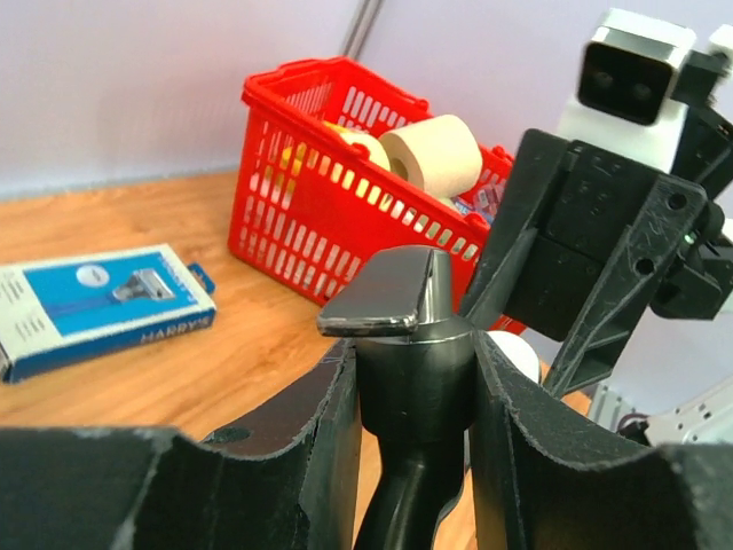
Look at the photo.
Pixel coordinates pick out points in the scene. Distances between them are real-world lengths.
how far apart point [170, 417] and point [86, 447]
Tell me briefly.
=> Somewhere around 495 mm.
Work out how far point [170, 417] is from the camera's viewpoint. Answer in a sentence.
=> It's 487 mm away.
Which is the closer of the two, point [359, 297] or point [94, 77]? Answer in a sentence.
=> The closer one is point [359, 297].
Checking: how far is point [259, 306] from my camera right now? Tell me briefly.
=> Somewhere near 648 mm.
Is point [340, 53] at less than 460 mm from the camera?
=> no
What's the camera's distance to point [86, 447]? Tell me briefly.
=> Around 36 mm.
Give me the range from the camera to point [344, 397]. Tell me briefly.
=> Estimated at 99 mm.
Say how far point [359, 297] is from point [340, 53]. Tell me briefly.
=> Around 914 mm.
